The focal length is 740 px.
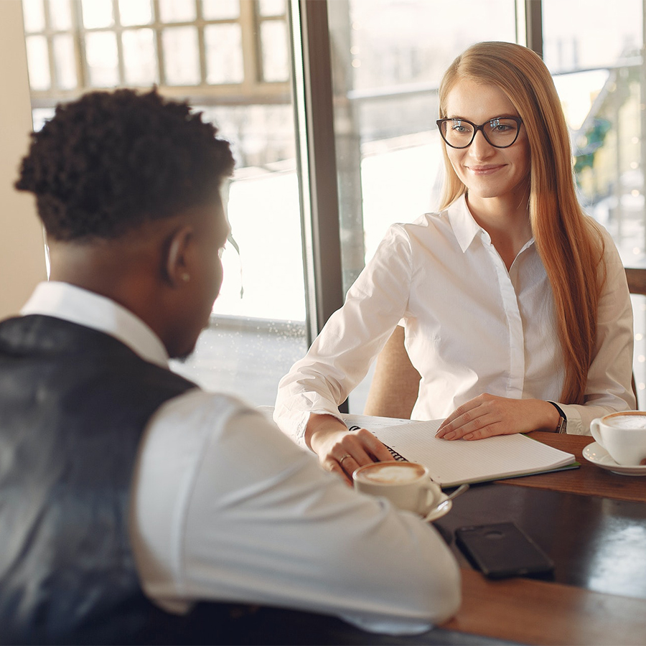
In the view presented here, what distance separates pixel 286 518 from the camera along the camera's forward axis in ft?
2.11

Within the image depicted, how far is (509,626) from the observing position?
753mm

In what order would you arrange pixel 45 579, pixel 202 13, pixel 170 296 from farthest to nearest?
pixel 202 13, pixel 170 296, pixel 45 579

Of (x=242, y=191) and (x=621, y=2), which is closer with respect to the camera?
(x=242, y=191)

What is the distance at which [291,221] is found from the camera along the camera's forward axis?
2576 mm

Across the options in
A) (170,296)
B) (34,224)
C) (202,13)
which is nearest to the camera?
(170,296)

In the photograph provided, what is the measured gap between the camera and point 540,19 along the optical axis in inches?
138

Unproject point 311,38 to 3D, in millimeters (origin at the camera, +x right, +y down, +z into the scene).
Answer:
(-36, -923, 2410)

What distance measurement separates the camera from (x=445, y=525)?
3.31 feet

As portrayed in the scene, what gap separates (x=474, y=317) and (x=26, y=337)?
1.22 metres

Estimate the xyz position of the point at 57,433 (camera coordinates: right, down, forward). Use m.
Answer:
(-0.23, 0.10, 0.64)

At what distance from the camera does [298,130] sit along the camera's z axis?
250cm

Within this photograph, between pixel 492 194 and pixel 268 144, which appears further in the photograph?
pixel 268 144

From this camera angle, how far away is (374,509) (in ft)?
2.35

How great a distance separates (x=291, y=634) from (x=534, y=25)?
337 cm

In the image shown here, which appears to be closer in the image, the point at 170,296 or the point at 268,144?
the point at 170,296

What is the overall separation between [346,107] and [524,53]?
102 cm

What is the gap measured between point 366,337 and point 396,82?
147 centimetres

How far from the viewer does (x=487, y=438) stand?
53.1 inches

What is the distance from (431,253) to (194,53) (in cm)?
108

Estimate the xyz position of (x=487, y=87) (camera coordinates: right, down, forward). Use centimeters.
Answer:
(38, -54, 169)

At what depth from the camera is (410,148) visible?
9.59ft

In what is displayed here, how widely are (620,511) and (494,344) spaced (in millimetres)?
741
